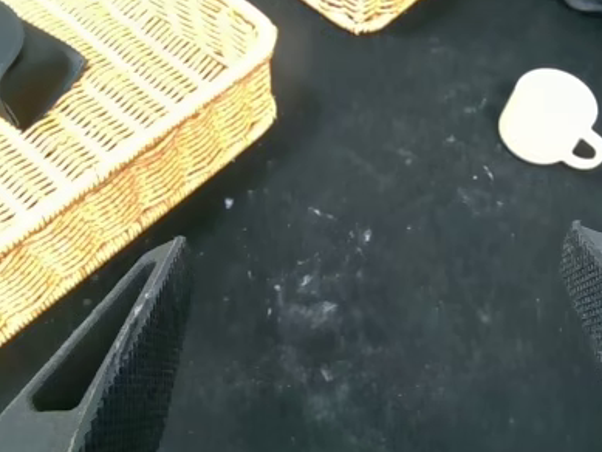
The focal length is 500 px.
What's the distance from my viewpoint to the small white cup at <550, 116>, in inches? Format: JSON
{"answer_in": 12.9}
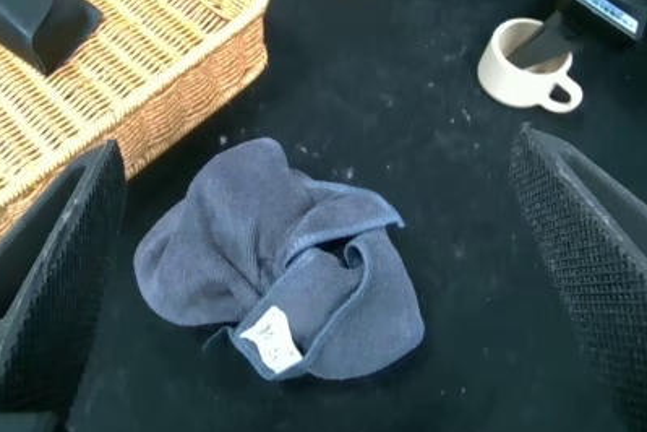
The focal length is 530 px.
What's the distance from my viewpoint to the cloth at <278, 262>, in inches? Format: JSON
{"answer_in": 10.5}
